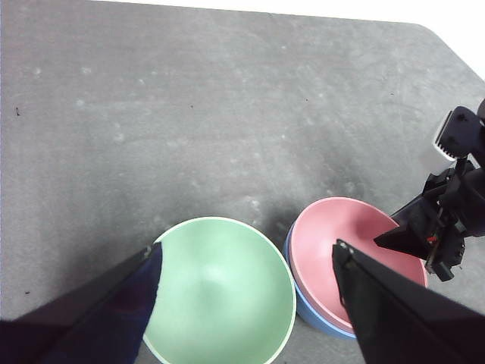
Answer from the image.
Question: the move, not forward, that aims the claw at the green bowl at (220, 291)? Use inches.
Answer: I'd say 1.2 inches to the left and 6.7 inches down.

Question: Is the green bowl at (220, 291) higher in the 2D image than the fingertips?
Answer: Nope.

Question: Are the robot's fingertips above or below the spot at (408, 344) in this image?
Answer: In the image, the robot's fingertips are above the spot at (408, 344).

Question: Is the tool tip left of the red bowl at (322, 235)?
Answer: yep

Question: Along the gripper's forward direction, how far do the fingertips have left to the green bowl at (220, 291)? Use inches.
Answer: The green bowl at (220, 291) is 7.7 inches ahead.

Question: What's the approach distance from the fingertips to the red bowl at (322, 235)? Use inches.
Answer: About 10.4 inches, forward only.

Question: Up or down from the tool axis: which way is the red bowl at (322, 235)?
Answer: In the tool frame, the vertical direction toward the red bowl at (322, 235) is down.

